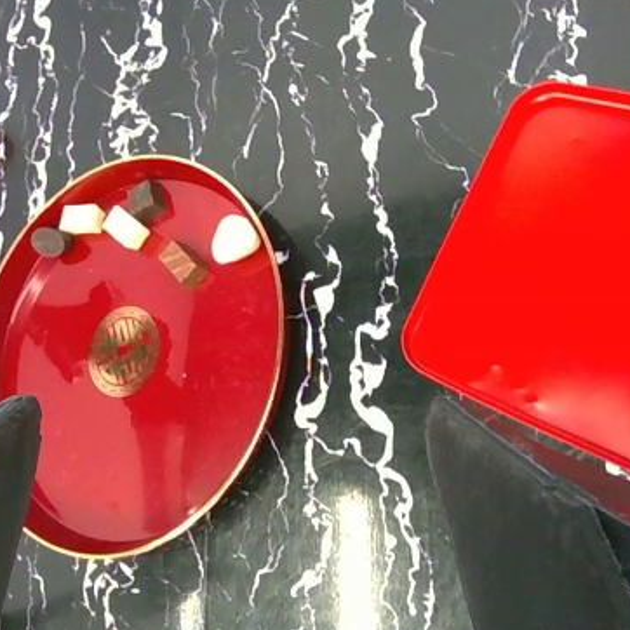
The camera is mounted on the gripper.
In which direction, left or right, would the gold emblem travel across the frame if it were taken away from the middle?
left
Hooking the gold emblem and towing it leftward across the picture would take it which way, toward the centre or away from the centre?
away from the centre
